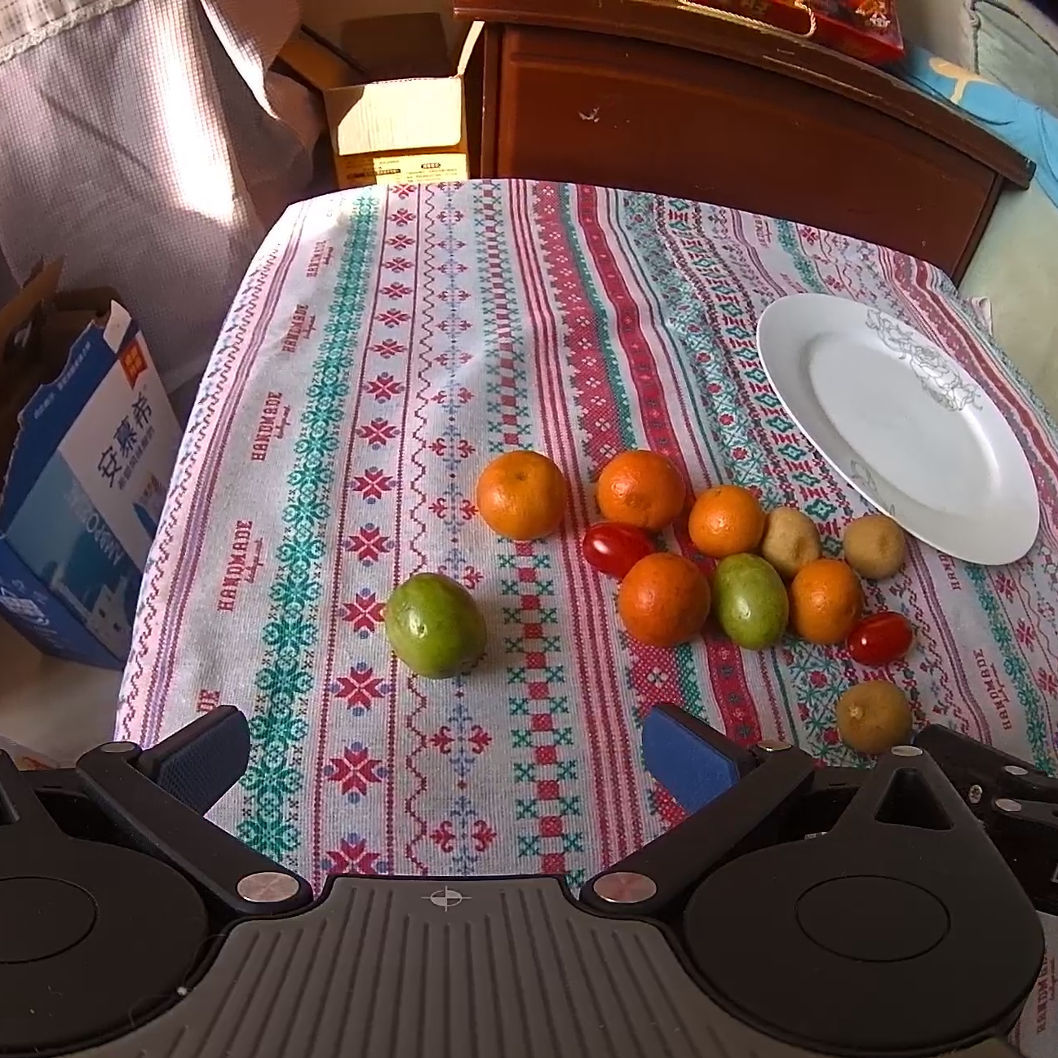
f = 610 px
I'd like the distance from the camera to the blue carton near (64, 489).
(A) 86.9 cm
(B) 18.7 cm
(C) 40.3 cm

C

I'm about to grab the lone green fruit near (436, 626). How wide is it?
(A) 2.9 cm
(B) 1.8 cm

A

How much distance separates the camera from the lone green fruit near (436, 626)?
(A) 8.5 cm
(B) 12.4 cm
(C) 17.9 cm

C

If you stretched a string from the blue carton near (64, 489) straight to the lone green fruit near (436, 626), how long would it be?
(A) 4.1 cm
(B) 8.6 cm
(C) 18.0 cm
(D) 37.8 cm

D

